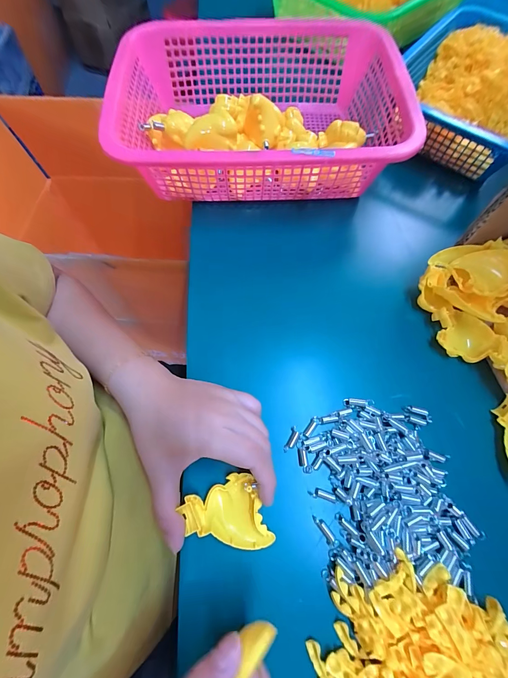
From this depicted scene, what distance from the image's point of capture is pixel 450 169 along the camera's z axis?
16.12 inches

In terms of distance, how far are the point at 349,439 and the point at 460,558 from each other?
126mm

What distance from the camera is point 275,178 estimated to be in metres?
0.33

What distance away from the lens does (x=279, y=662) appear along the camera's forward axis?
223mm

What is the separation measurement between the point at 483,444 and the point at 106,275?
52.9 cm

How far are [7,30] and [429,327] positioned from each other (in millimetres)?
1753

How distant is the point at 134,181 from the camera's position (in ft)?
2.42

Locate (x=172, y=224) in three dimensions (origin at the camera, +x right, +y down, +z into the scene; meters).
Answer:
(-0.243, -0.340, 0.857)

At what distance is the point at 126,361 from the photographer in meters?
0.28

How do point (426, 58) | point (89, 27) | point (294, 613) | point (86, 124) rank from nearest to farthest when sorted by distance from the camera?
point (294, 613) → point (426, 58) → point (86, 124) → point (89, 27)

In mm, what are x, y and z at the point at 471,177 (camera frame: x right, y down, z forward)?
(306, -227, 404)

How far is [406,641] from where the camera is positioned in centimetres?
20.8

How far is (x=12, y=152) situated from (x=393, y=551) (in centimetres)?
99.9

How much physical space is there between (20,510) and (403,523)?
27.4cm

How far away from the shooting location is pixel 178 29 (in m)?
0.38

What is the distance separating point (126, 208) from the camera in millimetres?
810

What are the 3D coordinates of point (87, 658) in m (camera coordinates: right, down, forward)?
(-0.128, 0.246, 0.221)

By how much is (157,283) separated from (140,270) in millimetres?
31

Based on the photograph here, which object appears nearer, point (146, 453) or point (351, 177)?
point (146, 453)

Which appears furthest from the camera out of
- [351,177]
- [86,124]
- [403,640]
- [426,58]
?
[86,124]

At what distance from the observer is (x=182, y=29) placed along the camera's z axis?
0.38 metres

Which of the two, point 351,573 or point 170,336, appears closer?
point 351,573
